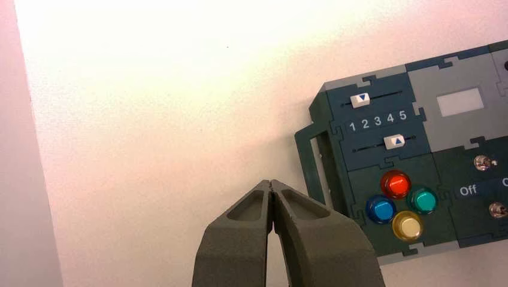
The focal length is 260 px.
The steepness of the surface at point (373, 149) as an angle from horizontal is 1 deg.
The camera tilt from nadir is 7 deg.
